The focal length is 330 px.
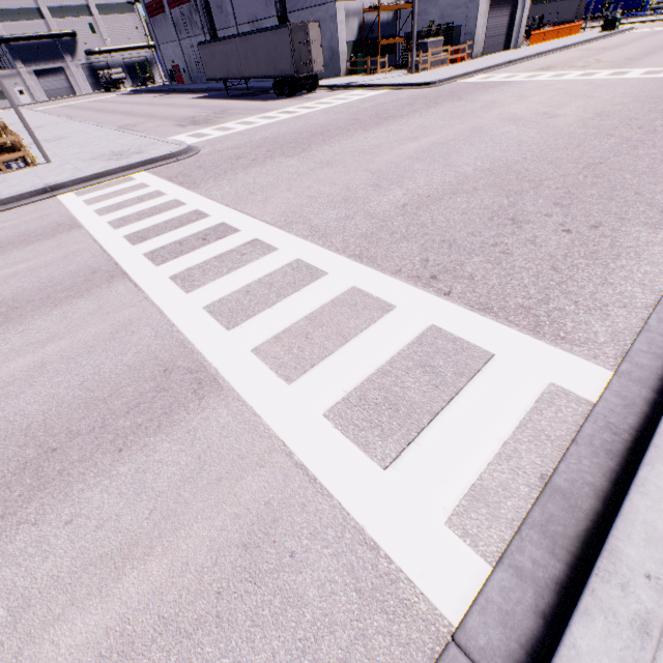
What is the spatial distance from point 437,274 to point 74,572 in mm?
5157

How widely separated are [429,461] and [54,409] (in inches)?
164

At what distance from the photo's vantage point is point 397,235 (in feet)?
20.1

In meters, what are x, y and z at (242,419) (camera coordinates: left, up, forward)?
(0.92, -0.91, 3.44)

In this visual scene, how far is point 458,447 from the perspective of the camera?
296 cm

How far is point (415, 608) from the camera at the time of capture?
216cm

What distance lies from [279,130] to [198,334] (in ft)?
46.9

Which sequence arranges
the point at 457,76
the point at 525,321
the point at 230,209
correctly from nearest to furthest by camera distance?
the point at 525,321 → the point at 230,209 → the point at 457,76

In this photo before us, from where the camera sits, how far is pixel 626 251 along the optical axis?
496 centimetres

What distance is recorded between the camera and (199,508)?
2.80 m

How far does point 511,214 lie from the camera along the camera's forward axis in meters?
6.27

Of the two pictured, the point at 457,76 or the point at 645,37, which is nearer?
the point at 457,76

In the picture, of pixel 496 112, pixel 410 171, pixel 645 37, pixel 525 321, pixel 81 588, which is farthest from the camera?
pixel 645 37

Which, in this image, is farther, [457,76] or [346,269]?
[457,76]

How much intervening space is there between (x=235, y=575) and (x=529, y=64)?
33485 mm

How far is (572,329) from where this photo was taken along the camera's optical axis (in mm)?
3875

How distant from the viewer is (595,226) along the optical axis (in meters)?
5.61

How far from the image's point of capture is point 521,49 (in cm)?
3164

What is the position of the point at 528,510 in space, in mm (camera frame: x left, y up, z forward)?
(-1481, -1341, 2488)

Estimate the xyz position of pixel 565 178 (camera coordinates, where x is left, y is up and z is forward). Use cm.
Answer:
(-515, 337, 731)

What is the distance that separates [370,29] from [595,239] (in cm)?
3426

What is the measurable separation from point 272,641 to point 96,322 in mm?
4842

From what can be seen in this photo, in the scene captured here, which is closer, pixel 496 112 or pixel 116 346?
pixel 116 346
